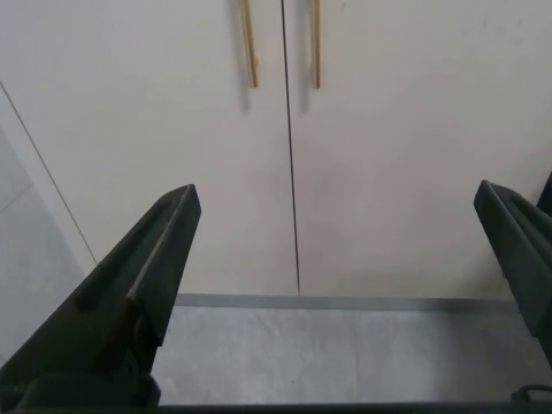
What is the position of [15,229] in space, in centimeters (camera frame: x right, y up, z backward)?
(-40.5, -3.5, -61.9)

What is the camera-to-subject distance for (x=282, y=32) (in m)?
0.457

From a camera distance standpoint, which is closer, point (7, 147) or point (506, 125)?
point (506, 125)

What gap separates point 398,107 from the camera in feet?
1.631

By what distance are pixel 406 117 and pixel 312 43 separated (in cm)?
16.7

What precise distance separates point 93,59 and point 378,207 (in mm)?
460

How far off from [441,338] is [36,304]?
0.781 metres

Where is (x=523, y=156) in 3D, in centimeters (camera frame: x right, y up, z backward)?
(36.6, 7.4, -51.8)

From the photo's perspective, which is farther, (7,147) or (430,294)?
(430,294)

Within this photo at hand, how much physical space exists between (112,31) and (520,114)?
1.781ft

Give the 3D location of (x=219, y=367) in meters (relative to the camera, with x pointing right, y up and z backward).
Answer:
(-0.116, -0.332, -0.781)

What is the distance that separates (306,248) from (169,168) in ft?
0.898

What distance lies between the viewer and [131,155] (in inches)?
23.40

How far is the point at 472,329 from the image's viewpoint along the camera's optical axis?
0.790 meters

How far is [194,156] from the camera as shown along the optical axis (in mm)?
584

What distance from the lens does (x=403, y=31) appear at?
437mm

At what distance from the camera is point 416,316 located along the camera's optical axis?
0.833 meters

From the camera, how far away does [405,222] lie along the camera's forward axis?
62.2cm

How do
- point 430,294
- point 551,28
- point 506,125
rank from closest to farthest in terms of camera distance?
point 551,28 → point 506,125 → point 430,294

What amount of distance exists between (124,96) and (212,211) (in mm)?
220

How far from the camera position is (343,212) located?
0.622 meters

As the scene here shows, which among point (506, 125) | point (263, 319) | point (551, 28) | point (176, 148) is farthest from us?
point (263, 319)

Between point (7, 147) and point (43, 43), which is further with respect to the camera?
point (7, 147)
